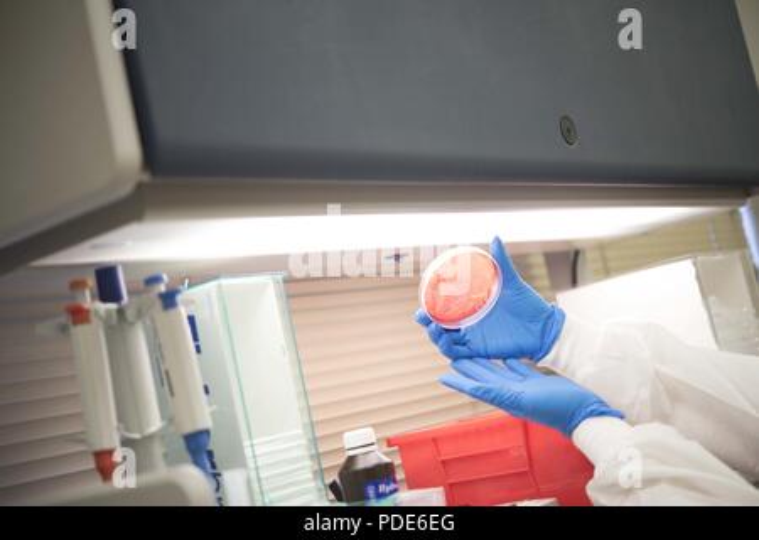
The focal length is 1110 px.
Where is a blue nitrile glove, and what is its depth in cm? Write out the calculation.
Location: (527, 392)
Endpoints: (446, 373), (623, 417)
Span in the image = sqrt((623 - 446)^2 + (417 - 373)^2) = 182 px
Actual span ≈ 20.4 cm
Distance = focal length * actual span / span in the image = 1110 * 20.4 / 182 = 124.4 cm
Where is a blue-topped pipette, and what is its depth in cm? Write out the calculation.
Location: (181, 372)
Endpoints: (159, 275), (204, 471)
Span in the image = sqrt((204 - 159)^2 + (471 - 275)^2) = 201 px
Actual span ≈ 18.6 cm
Distance = focal length * actual span / span in the image = 1110 * 18.6 / 201 = 102.7 cm
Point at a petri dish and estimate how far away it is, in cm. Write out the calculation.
Location: (459, 287)
Endpoints: (429, 316), (491, 257)
Span in the image = sqrt((491 - 429)^2 + (316 - 257)^2) = 86 px
Actual span ≈ 9.5 cm
Distance = focal length * actual span / span in the image = 1110 * 9.5 / 86 = 122.6 cm
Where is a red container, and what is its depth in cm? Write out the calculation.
Location: (495, 461)
Endpoints: (388, 444), (592, 471)
Span in the image = sqrt((592 - 388)^2 + (471 - 444)^2) = 206 px
Actual span ≈ 25.1 cm
Distance = focal length * actual span / span in the image = 1110 * 25.1 / 206 = 135.2 cm
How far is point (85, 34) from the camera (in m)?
0.95
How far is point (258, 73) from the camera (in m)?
1.01
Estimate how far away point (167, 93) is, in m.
0.96
